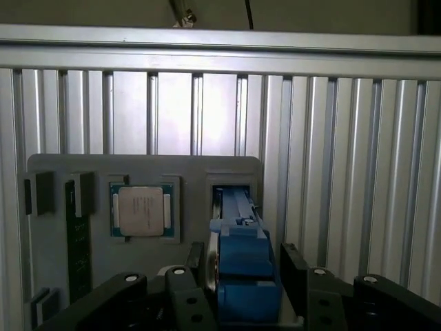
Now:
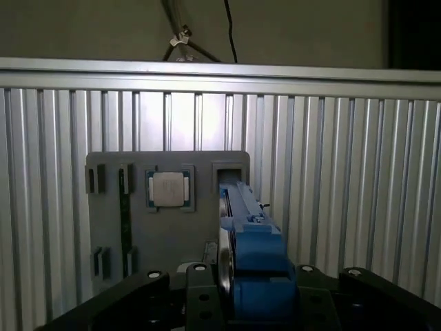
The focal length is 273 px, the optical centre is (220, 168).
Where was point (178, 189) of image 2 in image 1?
[155, 212]
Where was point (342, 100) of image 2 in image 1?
[404, 85]
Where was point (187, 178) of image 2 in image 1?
[168, 196]
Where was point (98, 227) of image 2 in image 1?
[45, 261]
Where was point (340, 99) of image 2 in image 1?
[400, 84]
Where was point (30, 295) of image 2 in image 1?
out of view
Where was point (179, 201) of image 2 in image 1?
[157, 228]
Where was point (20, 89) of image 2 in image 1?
out of view
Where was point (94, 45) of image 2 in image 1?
hidden
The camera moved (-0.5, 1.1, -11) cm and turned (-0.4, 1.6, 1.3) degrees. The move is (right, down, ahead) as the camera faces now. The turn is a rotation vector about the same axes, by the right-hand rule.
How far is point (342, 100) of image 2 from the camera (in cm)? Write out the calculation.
In image 1: (404, 85)
Lens distortion: small
With the camera's turn undone = (404, 85) rotated by (0.4, -1.6, -1.3) degrees = (392, 80)
Shift in x = 392 − 342 = 50 px
Pixels from centre = 392 − 220 = 172 px
Depth = (focal length × move right − pixels from centre × move ahead) / shift = (273 × (-0.5) − 172 × (-11)) / 50 = (-136.5 − (-1892)) / 50 = 1755.5 / 50 = 35.1 cm
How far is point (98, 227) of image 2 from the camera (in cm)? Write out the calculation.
In image 1: (45, 261)
Lens distortion: small
With the camera's turn undone = (45, 261) rotated by (0.4, -1.6, -1.3) degrees = (37, 265)
Shift in x = 37 − 98 = -61 px
Pixels from centre = 37 − 220 = -183 px
Depth = (focal length × move right − pixels from centre × move ahead) / shift = (273 × (-0.5) − (-183) × (-11)) / (-61) = (-136.5 − 2013) / (-61) = -2149.5 / (-61) = 35.2 cm
